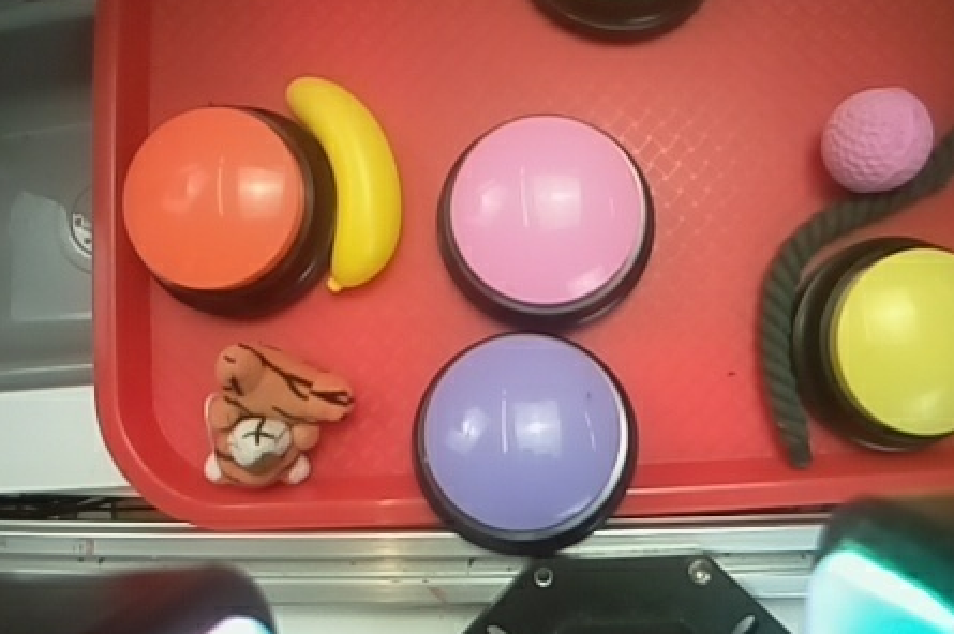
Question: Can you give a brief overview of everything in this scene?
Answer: A red tray seen from above holds several large, round push buttons with black bases. A toy banana, a small tiger-like figure, a dark rope and a pink textured ball are also on it. Metal rails and dark parts of the equipment show along the bottom edge.

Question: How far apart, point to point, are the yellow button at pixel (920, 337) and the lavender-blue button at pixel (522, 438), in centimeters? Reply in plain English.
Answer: About 15.1 cm apart.

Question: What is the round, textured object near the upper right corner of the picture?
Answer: A pink ball

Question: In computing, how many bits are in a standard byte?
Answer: Eight

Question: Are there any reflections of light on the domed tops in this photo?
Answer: Yes, the glossy domes show bright white reflections.

